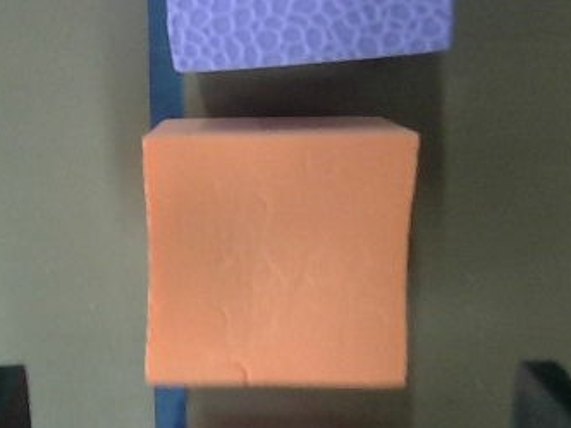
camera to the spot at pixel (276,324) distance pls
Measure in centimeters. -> Roughly 18.7 centimeters
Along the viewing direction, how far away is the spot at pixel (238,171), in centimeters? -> Roughly 17.8 centimeters
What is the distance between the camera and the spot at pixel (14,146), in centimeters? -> Roughly 23.2 centimeters
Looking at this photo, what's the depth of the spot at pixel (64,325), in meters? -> Roughly 0.243 meters
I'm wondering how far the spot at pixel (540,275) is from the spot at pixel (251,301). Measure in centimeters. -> Roughly 9.9 centimeters
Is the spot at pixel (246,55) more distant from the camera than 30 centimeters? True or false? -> False
